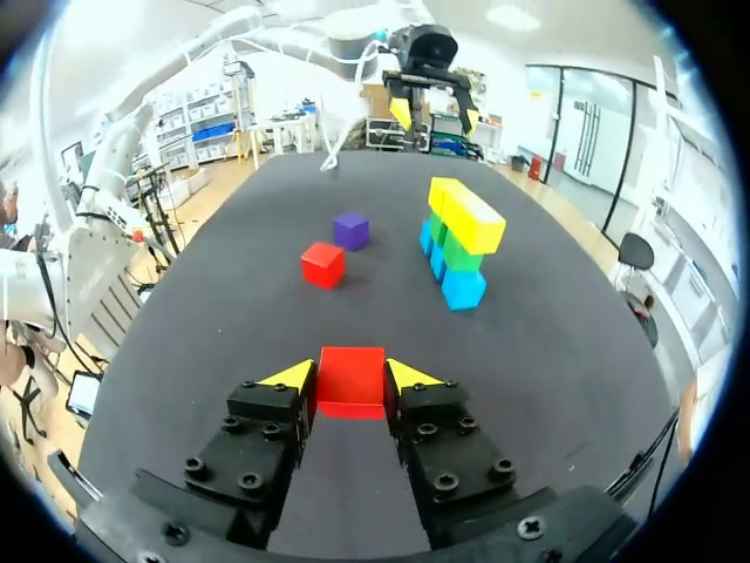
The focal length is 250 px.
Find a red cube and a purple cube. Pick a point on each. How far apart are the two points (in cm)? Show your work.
Red cube: at (321, 258), depth ≈ 22.8 cm
Purple cube: at (349, 225), depth ≈ 27.2 cm
Offset across the image ≈ 4.6 cm
Depth offset = 27.2 − 22.8 = 4.4 cm
Total distance = √(offset across the image² + depth offset²) = √(4.6² + 4.4²) = 6.4 cm
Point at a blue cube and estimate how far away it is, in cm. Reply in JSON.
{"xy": [464, 287], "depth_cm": 20.7}
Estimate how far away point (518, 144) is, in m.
3.545
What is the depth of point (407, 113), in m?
0.263
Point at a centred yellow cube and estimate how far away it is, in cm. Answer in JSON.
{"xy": [475, 223], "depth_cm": 17.4}
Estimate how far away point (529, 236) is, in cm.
33.3
